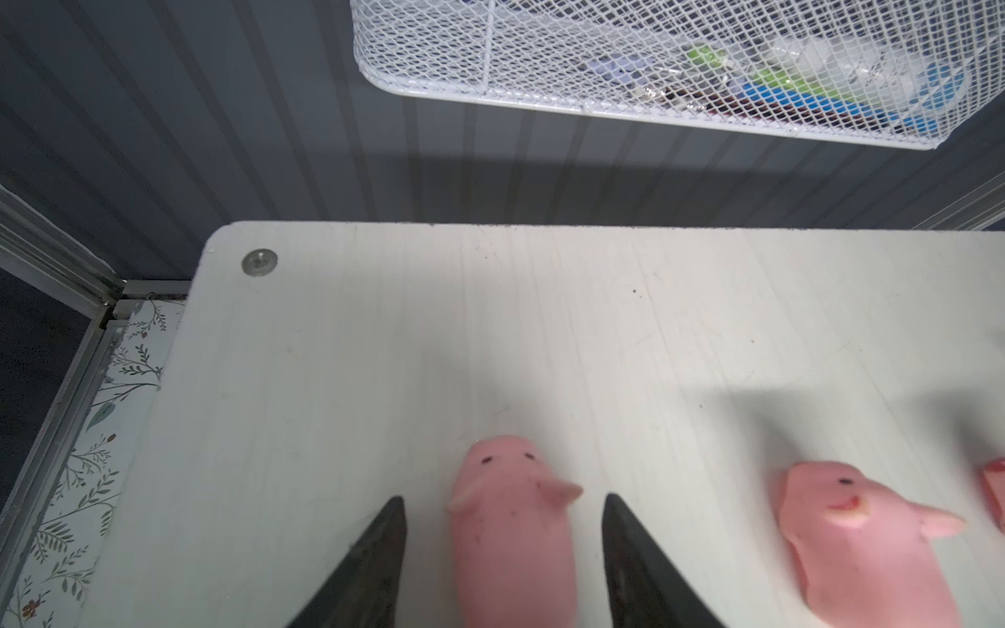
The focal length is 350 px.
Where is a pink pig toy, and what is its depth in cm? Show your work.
Location: (514, 565)
Endpoints: (452, 531), (570, 531)
Apparent size = 570 − 452 = 118 px
Physical size ≈ 2.8 cm
Distance from the camera = focal length × physical size ÷ apparent size = 350 × 2.8 ÷ 118 = 8.3 cm
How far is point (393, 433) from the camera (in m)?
0.112
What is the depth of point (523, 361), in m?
0.129
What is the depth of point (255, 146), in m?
0.348
